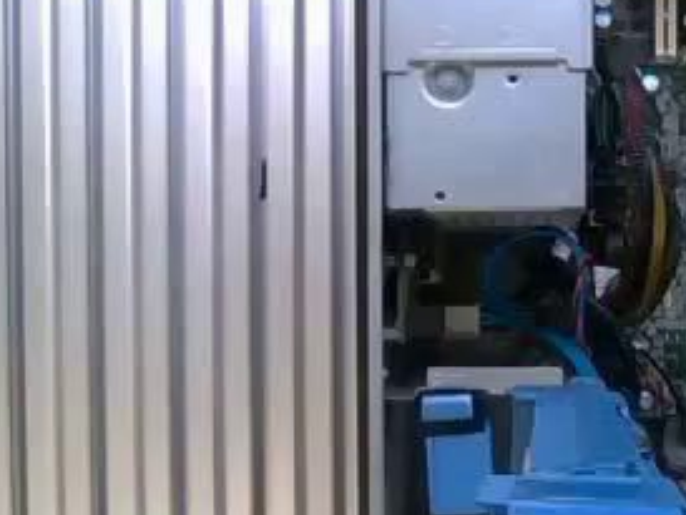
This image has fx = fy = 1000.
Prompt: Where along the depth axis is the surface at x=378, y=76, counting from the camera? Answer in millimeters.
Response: 314 mm.

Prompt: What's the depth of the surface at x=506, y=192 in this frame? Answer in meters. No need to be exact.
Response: 0.31 m.

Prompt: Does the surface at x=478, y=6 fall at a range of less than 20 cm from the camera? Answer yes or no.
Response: No.

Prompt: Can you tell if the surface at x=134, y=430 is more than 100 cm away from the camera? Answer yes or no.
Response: No.

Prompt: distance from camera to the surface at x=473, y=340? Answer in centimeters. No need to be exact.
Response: 37 cm.

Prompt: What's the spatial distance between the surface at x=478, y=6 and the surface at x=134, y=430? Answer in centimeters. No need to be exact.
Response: 28 cm.

